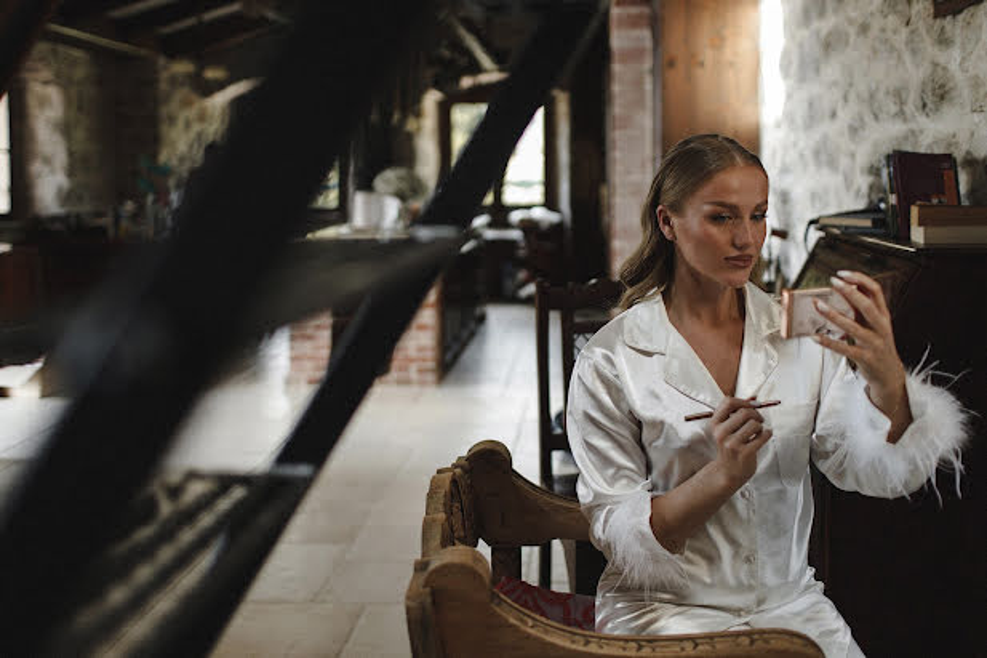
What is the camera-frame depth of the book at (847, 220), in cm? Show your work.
Edges: (816, 220), (888, 220)
True size across the line of sight: about 20.3 cm
Size in pixels = 888 - 816 = 72 px
Focal length: about 950 px
Depth = focal length * true size / size in pixels = 950 * 20.3 / 72 = 267.8 cm
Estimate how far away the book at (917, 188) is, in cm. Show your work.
Edges: (907, 150), (907, 241)
True size across the line of sight: about 21.8 cm
Size in pixels = 241 - 150 = 91 px
Depth = focal length * true size / size in pixels = 950 * 21.8 / 91 = 227.6 cm
